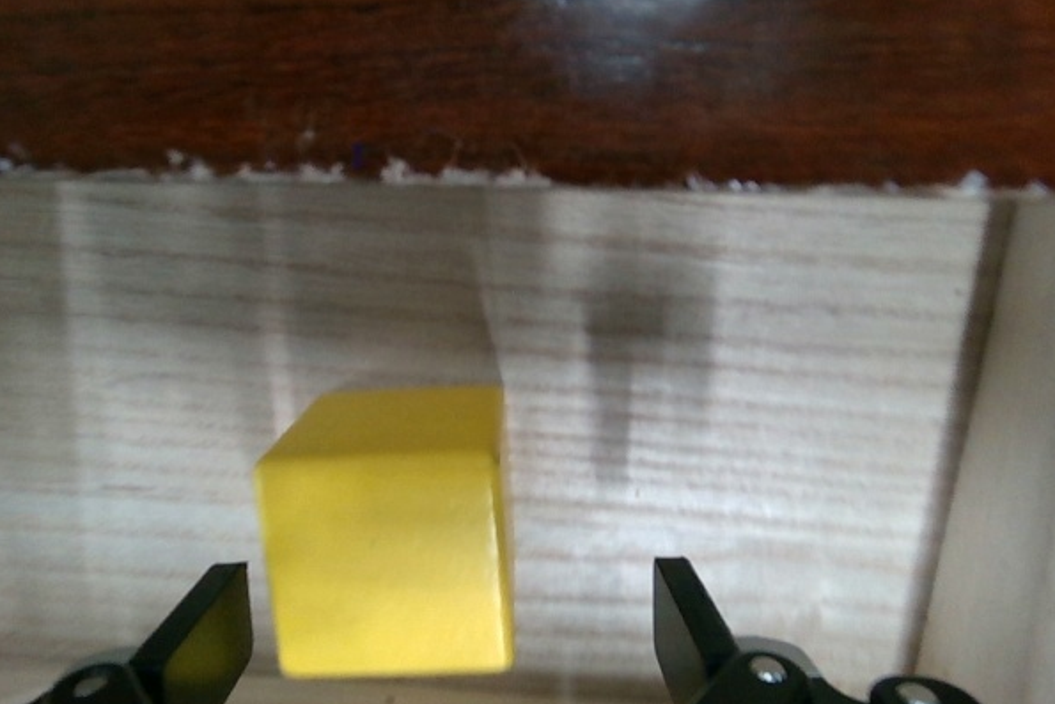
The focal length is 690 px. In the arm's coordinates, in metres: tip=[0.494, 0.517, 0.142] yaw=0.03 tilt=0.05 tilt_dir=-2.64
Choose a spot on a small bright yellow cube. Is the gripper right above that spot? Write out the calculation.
Small bright yellow cube: at (392, 527)
Where the gripper would land: (452, 571)
Gap right in the image ≈ -0.007 m
Gap up in the image ≈ 0.026 m
Image right, in the arm's axes = (cos(yaw), sin(yaw)) = (cos(0.03), sin(0.03)) = (1.000, 0.030)
Image up, in the arm's axes = (-sin(yaw), cos(yaw)) = (-0.030, 1.000)
Move = gap right × image right + gap up × image up = -0.007 × (1.000, 0.030) + 0.026 × (-0.030, 1.000) = (-0.008, 0.026) m
Target = tip + move = (0.494, 0.517) + (-0.008, 0.026) = (0.486, 0.543) m
Length of the move = √((-0.008)² + 0.026²) = 0.027 m
Lined up (within 0.02 m)? 0.027 ≥ 0.02, so no
